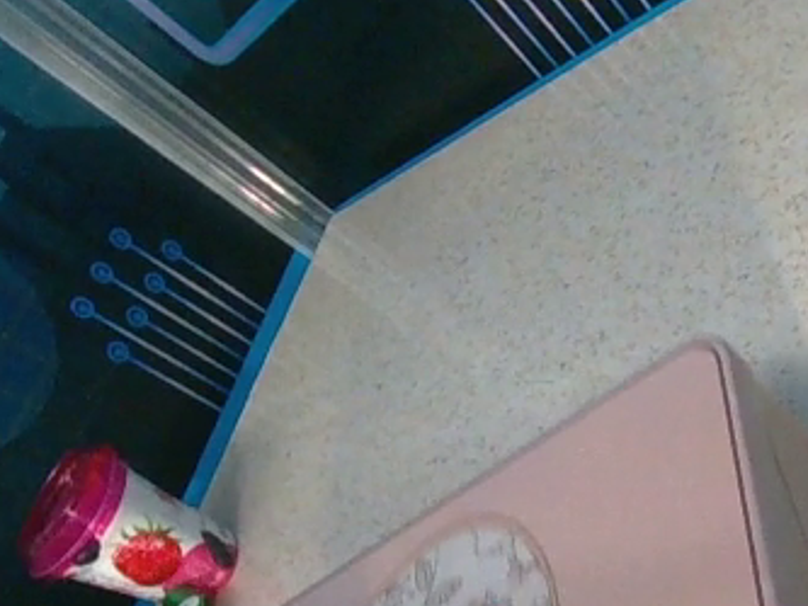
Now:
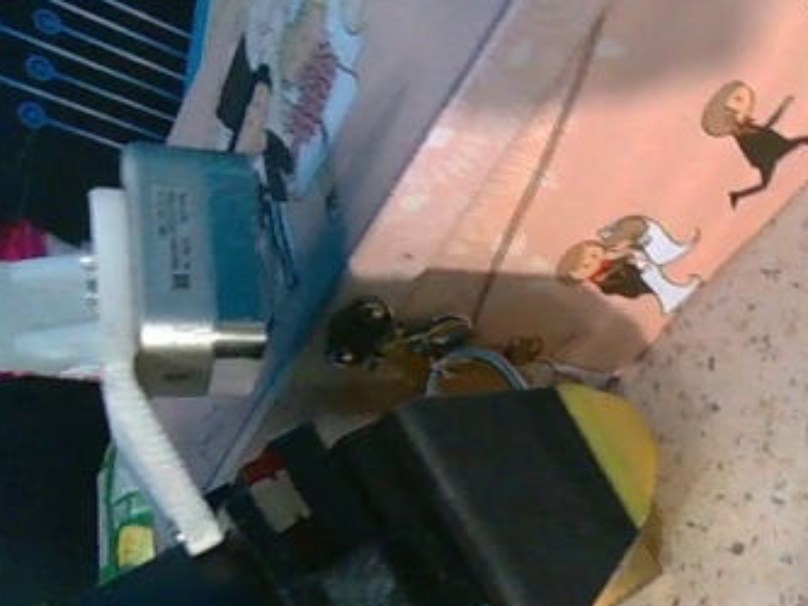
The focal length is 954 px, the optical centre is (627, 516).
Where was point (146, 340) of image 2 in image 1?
moved
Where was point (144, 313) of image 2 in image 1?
moved
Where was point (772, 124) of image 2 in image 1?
hidden
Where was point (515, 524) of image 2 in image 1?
moved
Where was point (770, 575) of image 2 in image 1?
out of view
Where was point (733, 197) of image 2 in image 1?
out of view
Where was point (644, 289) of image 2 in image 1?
out of view
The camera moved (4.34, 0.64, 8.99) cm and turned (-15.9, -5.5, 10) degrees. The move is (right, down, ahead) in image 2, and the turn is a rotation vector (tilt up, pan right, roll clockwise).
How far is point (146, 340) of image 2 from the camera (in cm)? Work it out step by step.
Match in image 1: it moved, so can't triangulate
Estimated depth: about 17.6 cm
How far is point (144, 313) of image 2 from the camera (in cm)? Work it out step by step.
Match in image 1: it moved, so can't triangulate
Estimated depth: about 17.4 cm
